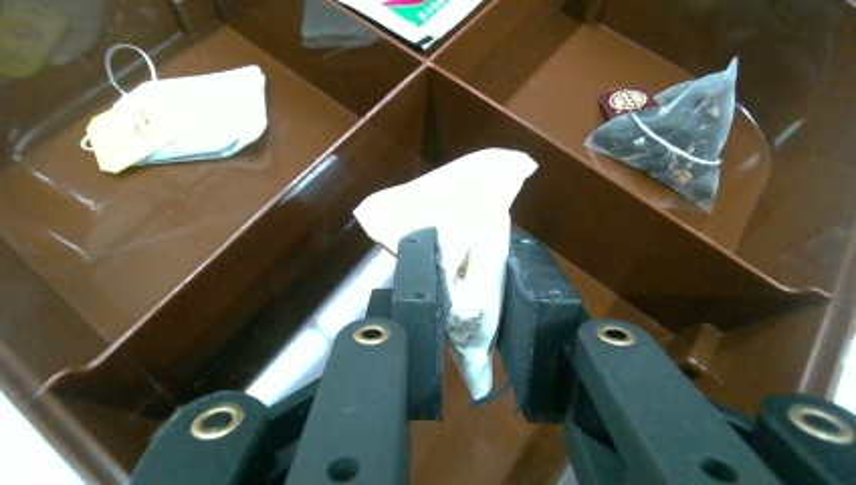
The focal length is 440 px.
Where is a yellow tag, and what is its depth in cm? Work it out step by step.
Pixel: (132, 138)
Opposite edges: (95, 151), (149, 120)
Size in pixels = √((149 − 95)² + (151 − 120)²) = 62 px
Real size ≈ 2.2 cm
Distance from the camera = focal length × real size ÷ size in pixels = 440 × 2.2 ÷ 62 = 15.6 cm
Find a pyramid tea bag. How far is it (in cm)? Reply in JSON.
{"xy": [677, 138], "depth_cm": 16.7}
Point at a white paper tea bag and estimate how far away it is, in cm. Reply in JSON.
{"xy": [475, 207], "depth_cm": 10.8}
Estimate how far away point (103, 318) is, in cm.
14.2
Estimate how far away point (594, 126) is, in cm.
19.1
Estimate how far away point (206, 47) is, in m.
0.19
